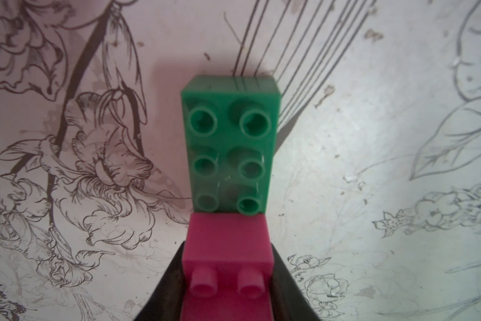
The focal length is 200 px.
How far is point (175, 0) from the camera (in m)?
0.068
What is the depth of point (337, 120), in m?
0.081
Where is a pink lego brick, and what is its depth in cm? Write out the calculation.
Pixel: (228, 259)
Endpoints: (182, 255), (273, 257)
Size in the image = √((273 - 182)² + (257 - 255)²) = 91 px
Physical size ≈ 3.2 cm
Distance from the camera = focal length · physical size / size in the image = 200 · 3.2 / 91 = 7.0 cm
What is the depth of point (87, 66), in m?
0.081
